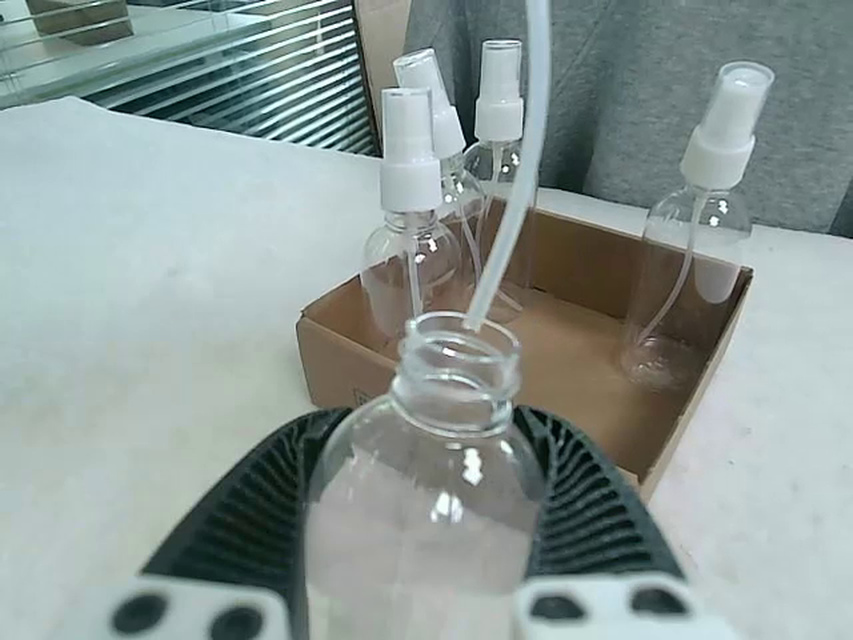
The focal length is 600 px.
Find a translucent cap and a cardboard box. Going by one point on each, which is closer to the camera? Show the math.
Translucent cap: at (409, 172), depth ≈ 21.2 cm
Cardboard box: at (567, 330), depth ≈ 33.5 cm
Depths: 21.2 < 33.5
Closer to the camera: translucent cap
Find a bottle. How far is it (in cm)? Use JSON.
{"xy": [697, 227], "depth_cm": 25.0}
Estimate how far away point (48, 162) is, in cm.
53.6
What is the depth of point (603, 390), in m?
0.304
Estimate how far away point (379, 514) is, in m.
0.101
